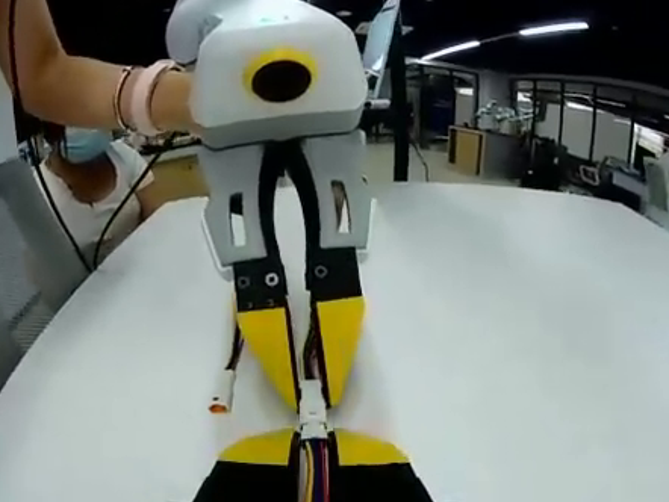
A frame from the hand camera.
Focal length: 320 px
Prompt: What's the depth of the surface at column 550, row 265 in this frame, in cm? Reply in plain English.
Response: The range from the camera to the surface at column 550, row 265 is 29.1 cm.

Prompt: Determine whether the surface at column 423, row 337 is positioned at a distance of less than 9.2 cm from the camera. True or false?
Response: False

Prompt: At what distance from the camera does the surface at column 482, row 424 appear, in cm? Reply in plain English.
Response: Relative to the camera, the surface at column 482, row 424 sits at a depth of 13.1 cm.

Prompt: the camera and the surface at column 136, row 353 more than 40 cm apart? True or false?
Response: False

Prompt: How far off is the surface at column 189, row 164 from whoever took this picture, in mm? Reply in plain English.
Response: The estimated depth of the surface at column 189, row 164 from the camera is 1674 mm.

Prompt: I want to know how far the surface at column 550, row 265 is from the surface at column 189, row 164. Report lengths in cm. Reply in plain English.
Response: Measured point to point, the surface at column 550, row 265 and the surface at column 189, row 164 are 181.9 cm apart.

